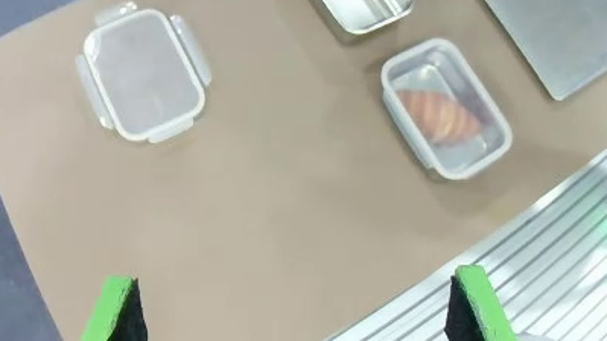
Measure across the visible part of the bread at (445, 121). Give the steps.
Physical span ≈ 10.5 cm
Edge pixels: (414, 90), (465, 141)
Span in the image = √((465 - 414)² + (141 - 90)²) = 72 px
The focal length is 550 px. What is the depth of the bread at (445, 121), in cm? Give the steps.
Distance from the camera = focal length · physical span / span in the image = 550 · 10.5 / 72 = 80.2 cm
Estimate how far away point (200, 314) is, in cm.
66.2
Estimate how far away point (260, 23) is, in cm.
80.7
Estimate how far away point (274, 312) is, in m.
0.673
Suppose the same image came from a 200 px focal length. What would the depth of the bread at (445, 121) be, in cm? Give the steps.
Distance from the camera = focal length · physical span / span in the image = 200 · 10.5 / 72 = 29.2 cm
